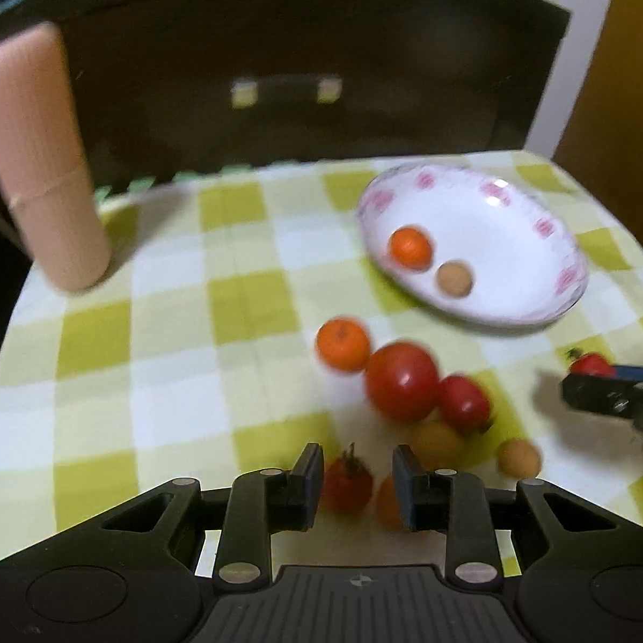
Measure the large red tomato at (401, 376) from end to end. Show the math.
Actual size ~ 4.2 cm
Edges: (401, 341), (401, 422)
Size in the image = 422 - 341 = 81 px
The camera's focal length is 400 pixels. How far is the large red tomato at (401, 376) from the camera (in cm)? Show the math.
Depth = focal length * actual size / size in the image = 400 * 4.2 / 81 = 20.7 cm
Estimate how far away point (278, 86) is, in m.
0.27
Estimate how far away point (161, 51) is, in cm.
21.9
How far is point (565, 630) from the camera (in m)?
0.04
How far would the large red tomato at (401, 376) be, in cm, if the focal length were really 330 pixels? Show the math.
Depth = focal length * actual size / size in the image = 330 * 4.2 / 81 = 17.1 cm
